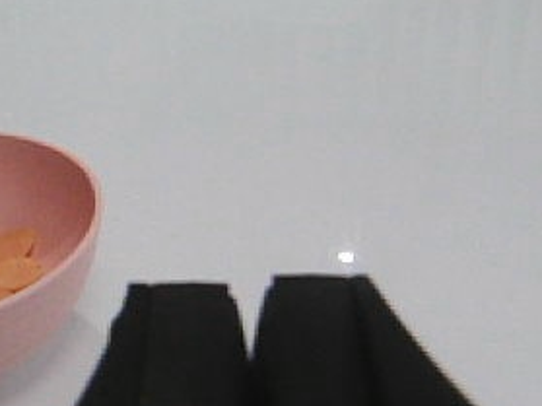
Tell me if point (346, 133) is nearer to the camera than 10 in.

No.

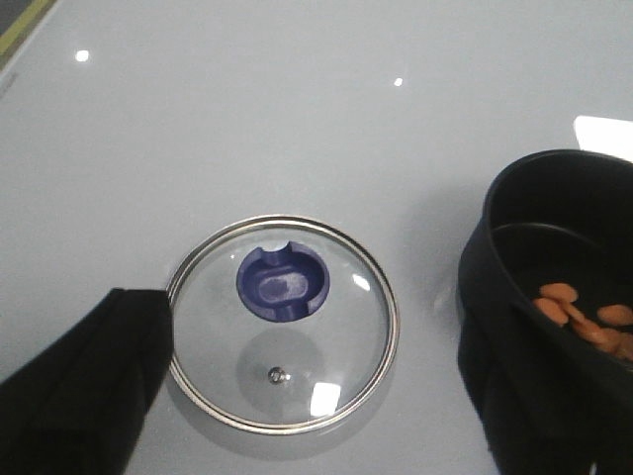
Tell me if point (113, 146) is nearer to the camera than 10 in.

No.

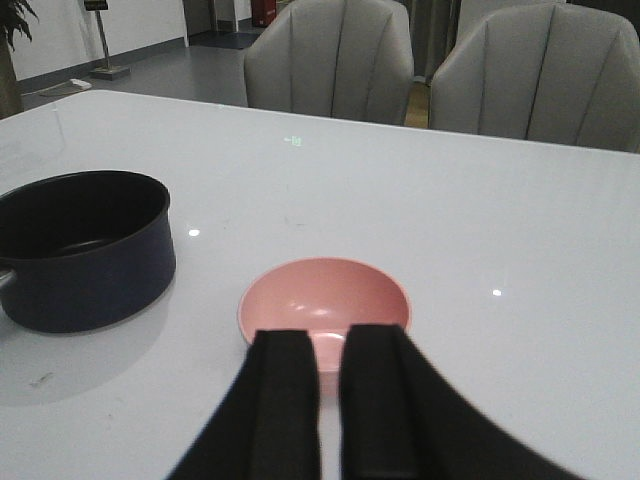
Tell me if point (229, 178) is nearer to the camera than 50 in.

Yes.

